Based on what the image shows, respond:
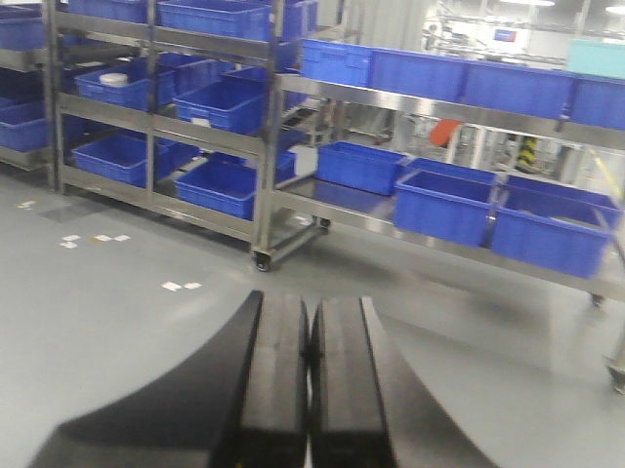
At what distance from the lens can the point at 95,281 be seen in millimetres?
1929

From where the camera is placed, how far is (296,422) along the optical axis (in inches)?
2.92

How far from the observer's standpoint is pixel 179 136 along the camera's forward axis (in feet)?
7.521

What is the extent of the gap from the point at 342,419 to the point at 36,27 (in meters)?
3.085

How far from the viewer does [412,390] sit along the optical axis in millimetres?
78

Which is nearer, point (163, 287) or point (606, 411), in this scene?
point (606, 411)

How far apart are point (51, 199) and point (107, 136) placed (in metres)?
0.469

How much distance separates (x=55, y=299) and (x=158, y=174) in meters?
0.949

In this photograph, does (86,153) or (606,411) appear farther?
(86,153)

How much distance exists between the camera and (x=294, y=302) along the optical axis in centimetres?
10.7

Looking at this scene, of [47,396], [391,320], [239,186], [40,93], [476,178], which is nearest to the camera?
[47,396]

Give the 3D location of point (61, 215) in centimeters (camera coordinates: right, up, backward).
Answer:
(-121.5, -1.3, -246.1)

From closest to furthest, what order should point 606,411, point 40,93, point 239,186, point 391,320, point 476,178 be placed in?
point 606,411 < point 391,320 < point 476,178 < point 239,186 < point 40,93

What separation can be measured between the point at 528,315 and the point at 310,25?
1661 millimetres

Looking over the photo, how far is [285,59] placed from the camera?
6.691ft

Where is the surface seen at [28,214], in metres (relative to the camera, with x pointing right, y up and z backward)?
(-1.358, -0.008, -2.428)

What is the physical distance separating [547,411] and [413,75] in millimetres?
1228

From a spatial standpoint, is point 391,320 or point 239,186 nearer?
point 391,320

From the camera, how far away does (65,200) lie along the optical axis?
2.661 meters

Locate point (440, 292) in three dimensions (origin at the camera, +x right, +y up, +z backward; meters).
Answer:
(0.637, -0.359, -2.201)

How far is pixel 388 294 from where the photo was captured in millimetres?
2117

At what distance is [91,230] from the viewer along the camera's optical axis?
2356 millimetres

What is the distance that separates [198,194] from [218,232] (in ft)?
0.912
